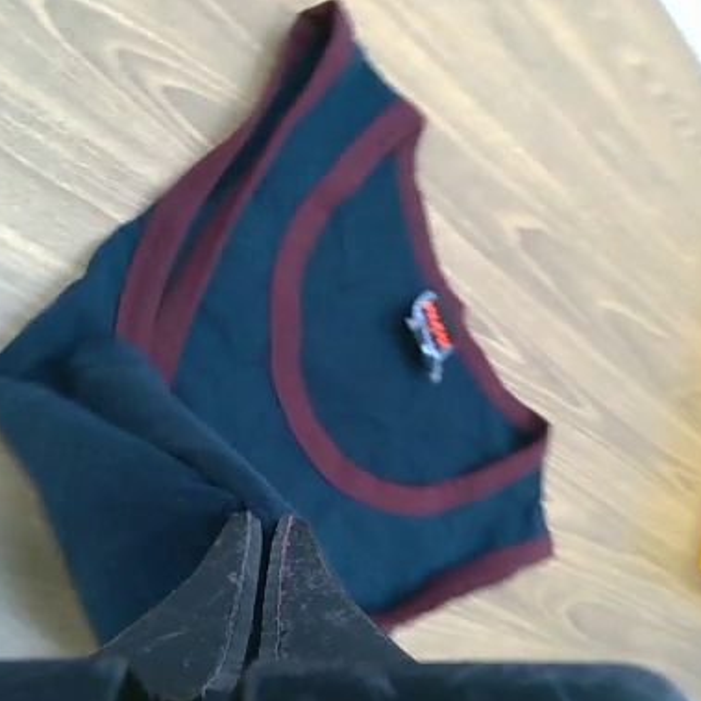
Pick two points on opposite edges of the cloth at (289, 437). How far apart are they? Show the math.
Actual size ~ 25.6 cm
Edges: (168, 190), (378, 618)
Apparent size = sqrt((378 - 168)**2 + (618 - 190)**2) = 477 px
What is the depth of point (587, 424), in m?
0.517
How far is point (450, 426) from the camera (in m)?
0.434
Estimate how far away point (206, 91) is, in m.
0.328
